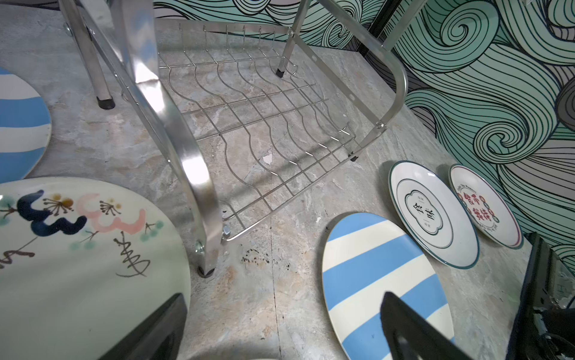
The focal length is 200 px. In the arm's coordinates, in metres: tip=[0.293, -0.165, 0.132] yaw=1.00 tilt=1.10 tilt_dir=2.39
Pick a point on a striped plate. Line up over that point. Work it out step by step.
Striped plate: pixel (373, 274)
Where the gripper would land: (236, 319)
Error right in the image ≈ 0.181 m
Error up in the image ≈ 0.051 m
Image right, in the arm's axes = (cos(yaw), sin(yaw)) = (cos(1.00), sin(1.00)) = (0.540, 0.841)
Image up, in the arm's axes = (-sin(yaw), cos(yaw)) = (-0.841, 0.540)
Move = error right * image right + error up * image up = 0.181 * (0.540, 0.841) + 0.051 * (-0.841, 0.540) = (0.055, 0.180) m
Goal = tip + move = (0.293, -0.165) + (0.055, 0.180) = (0.348, 0.015) m
Length of the move = sqrt(0.055^2 + 0.180^2) = 0.188 m
Lined up before moving (within 0.02 m)? 0.188 >= 0.02, so no
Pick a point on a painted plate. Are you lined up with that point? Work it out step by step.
Painted plate: pixel (78, 249)
Where the gripper would land: (236, 319)
Error right in the image ≈ -0.138 m
Error up in the image ≈ 0.045 m
Image right, in the arm's axes = (cos(yaw), sin(yaw)) = (cos(1.00), sin(1.00)) = (0.540, 0.841)
Image up, in the arm's axes = (-sin(yaw), cos(yaw)) = (-0.841, 0.540)
Move = error right * image right + error up * image up = -0.138 * (0.540, 0.841) + 0.045 * (-0.841, 0.540) = (-0.112, -0.092) m
Goal = tip + move = (0.293, -0.165) + (-0.112, -0.092) = (0.181, -0.257) m
Length of the move = sqrt((-0.112)^2 + (-0.092)^2) = 0.145 m
Lined up (within 0.02 m)? 0.145 >= 0.02, so no
